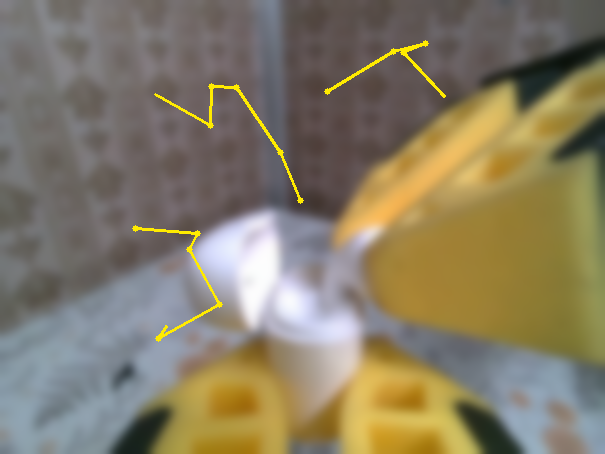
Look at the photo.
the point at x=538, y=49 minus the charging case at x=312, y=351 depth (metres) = 0.518
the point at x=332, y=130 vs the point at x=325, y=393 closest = point at x=325, y=393
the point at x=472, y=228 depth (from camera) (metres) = 0.057
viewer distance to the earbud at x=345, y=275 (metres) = 0.076
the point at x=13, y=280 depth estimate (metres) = 0.540
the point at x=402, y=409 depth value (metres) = 0.071
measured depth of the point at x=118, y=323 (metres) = 0.527
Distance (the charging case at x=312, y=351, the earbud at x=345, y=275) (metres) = 0.017
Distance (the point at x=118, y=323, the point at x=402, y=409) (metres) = 0.549
